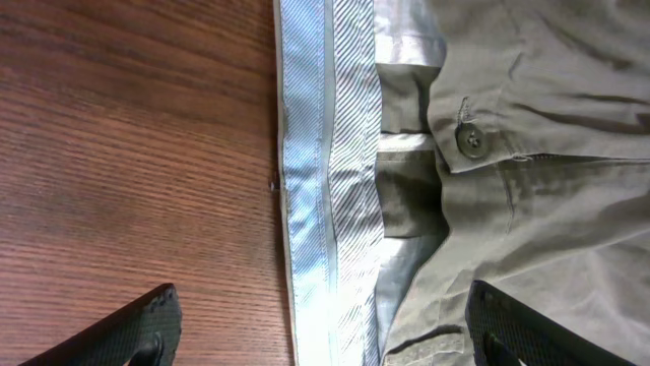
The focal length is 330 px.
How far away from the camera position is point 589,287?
8.56 inches

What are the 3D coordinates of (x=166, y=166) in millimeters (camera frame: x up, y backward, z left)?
(6, -114, 56)

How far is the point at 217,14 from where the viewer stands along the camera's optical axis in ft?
0.365

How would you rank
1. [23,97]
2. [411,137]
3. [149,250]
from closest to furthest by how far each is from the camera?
1. [23,97]
2. [149,250]
3. [411,137]

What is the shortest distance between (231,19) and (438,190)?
11.4cm

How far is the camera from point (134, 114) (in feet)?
0.353

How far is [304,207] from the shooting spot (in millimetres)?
132

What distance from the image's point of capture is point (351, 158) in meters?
0.135

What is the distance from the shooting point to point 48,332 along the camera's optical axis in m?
0.109

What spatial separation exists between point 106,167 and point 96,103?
0.80 inches

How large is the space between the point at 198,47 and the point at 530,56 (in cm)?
15.7

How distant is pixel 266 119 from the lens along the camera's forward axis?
4.87 inches

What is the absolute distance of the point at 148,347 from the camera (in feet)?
0.263

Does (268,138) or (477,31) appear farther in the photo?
(477,31)

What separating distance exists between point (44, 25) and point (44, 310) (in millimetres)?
89

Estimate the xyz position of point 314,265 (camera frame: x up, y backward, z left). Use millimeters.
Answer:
(-34, -139, 5)

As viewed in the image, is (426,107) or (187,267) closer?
(187,267)

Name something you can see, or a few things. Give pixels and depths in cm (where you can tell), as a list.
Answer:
- shorts (538,204)
- striped waistband (325,183): 13.3 cm
